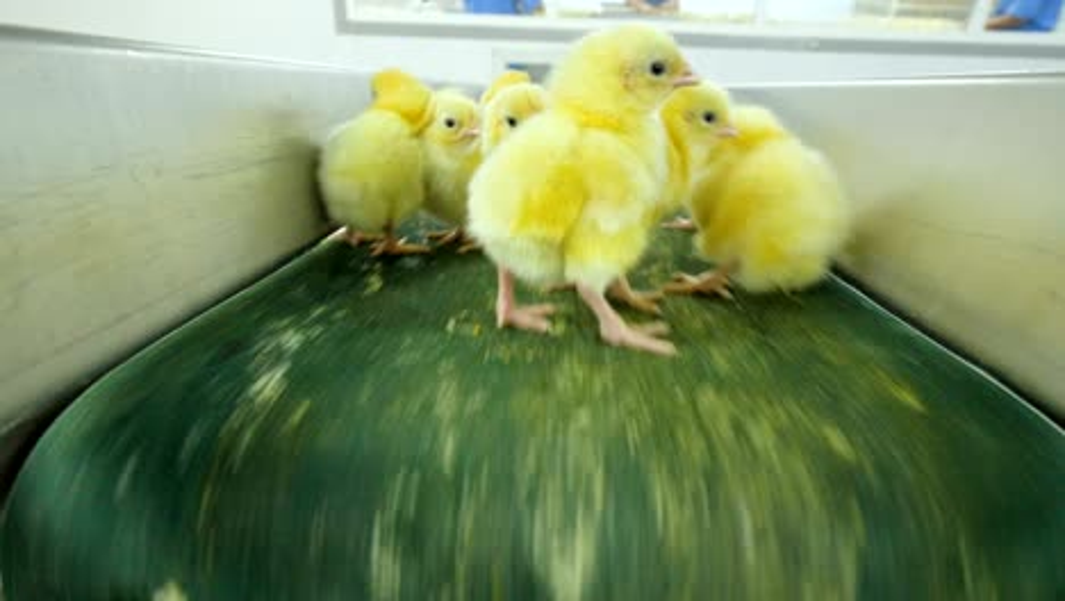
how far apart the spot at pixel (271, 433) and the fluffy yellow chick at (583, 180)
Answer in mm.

113 mm.

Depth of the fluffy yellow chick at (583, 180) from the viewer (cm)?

20.7 cm.

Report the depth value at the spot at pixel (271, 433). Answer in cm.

16.5 cm.

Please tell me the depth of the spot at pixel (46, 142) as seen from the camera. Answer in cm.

17.5 cm.

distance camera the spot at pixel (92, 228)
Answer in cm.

18.7 cm.

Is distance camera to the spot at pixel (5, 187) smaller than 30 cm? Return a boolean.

True

